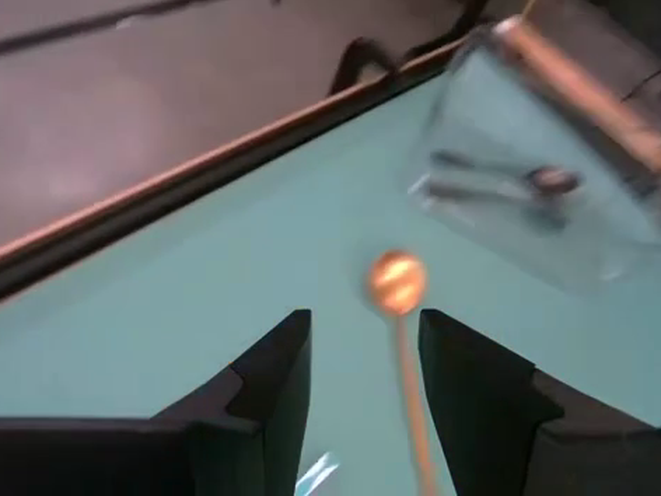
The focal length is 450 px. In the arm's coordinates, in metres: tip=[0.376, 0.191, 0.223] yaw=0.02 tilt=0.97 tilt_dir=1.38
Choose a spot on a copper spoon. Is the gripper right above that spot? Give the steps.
Copper spoon: at (398, 280)
Spot straight below the gripper: (237, 467)
Gap right in the image ≈ 0.113 m
Gap up in the image ≈ 0.140 m
Image right, in the arm's axes = (cos(yaw), sin(yaw)) = (cos(0.02), sin(0.02)) = (1.000, 0.020)
Image up, in the arm's axes = (-sin(yaw), cos(yaw)) = (-0.020, 1.000)
Move = gap right × image right + gap up × image up = 0.113 × (1.000, 0.020) + 0.140 × (-0.020, 1.000) = (0.110, 0.142) m
Target = tip + move = (0.376, 0.191) + (0.110, 0.142) = (0.486, 0.333) m
Distance to move = √(0.110² + 0.142²) = 0.180 m
Lined up (within 0.02 m)? 0.180 ≥ 0.02, so no
